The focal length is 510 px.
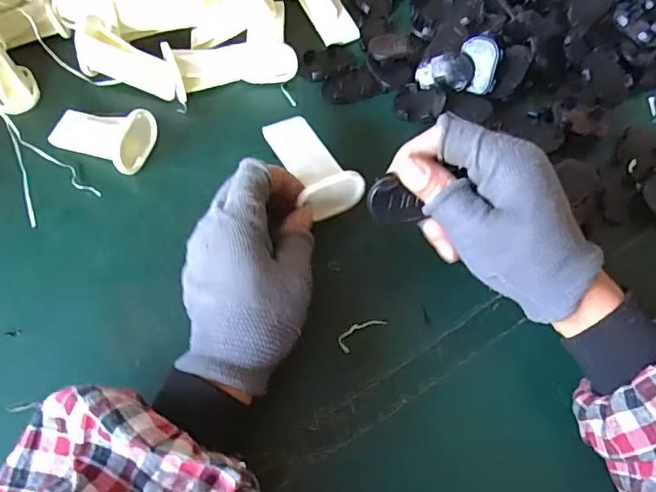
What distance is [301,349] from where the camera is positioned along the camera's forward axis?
1.057ft

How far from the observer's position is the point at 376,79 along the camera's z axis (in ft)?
1.357

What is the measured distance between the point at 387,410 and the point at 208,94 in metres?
0.281

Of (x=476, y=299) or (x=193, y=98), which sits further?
(x=193, y=98)

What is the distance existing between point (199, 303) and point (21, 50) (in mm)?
315

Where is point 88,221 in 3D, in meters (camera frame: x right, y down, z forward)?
(-0.176, -0.018, 0.375)

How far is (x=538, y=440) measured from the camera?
30.2 cm

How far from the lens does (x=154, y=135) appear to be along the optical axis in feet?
1.298

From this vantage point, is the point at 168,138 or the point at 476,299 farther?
the point at 168,138

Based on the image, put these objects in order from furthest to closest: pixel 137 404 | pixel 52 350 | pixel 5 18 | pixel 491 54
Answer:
1. pixel 5 18
2. pixel 491 54
3. pixel 52 350
4. pixel 137 404

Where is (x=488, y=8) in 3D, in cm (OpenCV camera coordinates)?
(13.0, -19.2, 41.6)

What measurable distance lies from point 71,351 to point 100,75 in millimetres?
230

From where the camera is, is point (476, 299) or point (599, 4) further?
point (599, 4)

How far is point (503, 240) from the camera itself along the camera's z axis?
0.266m

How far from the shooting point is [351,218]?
337 mm

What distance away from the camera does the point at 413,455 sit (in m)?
0.299

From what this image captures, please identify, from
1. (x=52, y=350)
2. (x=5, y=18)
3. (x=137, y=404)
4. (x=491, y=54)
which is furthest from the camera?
(x=5, y=18)

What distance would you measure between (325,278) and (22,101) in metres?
0.293

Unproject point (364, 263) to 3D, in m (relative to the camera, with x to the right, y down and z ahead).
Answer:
(0.024, 0.012, 0.336)

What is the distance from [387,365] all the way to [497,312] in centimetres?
7.9

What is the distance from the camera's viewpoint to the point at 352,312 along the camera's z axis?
33.1 centimetres

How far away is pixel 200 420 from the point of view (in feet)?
0.937

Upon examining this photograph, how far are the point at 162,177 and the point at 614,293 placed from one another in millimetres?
313
